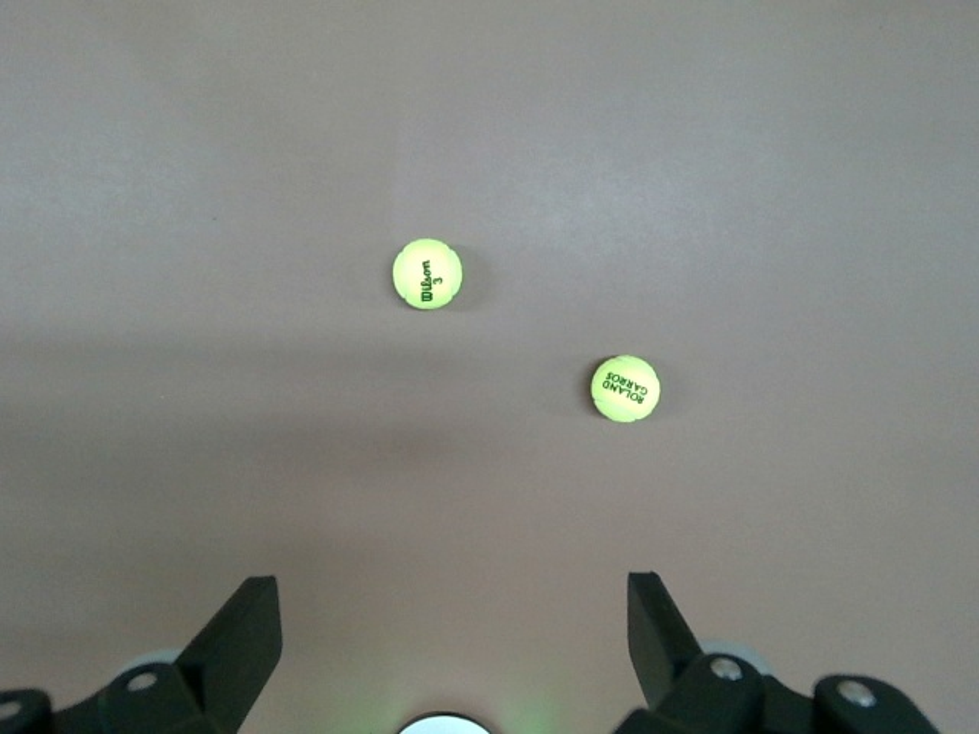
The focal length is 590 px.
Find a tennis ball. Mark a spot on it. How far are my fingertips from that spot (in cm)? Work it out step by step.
Where the fingertips would meet: pixel (454, 584), depth: about 16.4 cm
Tennis ball: pixel (426, 266), depth: about 56.4 cm
Ahead = object depth - fingertip depth = 56.4 - 16.4 = 40.0 cm
Right of the fingertips: about -5.3 cm
Down from the fingertips: about -15.7 cm
Straight-line distance = sqrt(ahead^2 + right^2 + down^2) = sqrt(40.0^2 + (-5.3)^2 + (-15.7)^2) = 43.3 cm
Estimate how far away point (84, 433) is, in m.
0.655
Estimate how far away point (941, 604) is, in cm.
68.1
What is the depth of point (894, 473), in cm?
65.5
